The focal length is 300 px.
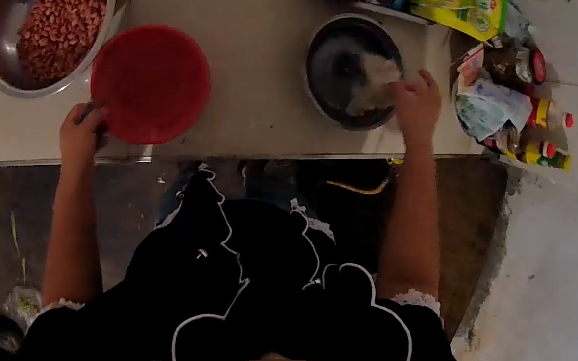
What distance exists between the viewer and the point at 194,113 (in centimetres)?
43.8

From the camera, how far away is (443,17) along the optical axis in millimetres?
495

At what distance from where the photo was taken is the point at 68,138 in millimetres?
326

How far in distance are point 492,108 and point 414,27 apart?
0.248m

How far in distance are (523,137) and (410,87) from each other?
0.450 m

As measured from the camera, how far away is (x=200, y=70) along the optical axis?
15.74 inches

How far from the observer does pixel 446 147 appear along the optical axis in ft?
2.334

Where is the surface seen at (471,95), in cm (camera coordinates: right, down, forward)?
(42.1, -18.5, 57.9)

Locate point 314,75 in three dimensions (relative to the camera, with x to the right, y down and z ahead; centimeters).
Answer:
(5.0, -19.4, 54.0)

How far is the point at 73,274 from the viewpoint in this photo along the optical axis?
1.056 ft

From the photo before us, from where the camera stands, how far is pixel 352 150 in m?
0.602

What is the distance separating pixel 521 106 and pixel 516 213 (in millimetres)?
331

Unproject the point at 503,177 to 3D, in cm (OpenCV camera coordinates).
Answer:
(56.5, -0.3, 64.3)

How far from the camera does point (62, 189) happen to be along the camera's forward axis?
0.313 meters

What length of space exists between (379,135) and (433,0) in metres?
0.317

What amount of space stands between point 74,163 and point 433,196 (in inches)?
19.30

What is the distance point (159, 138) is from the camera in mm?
461
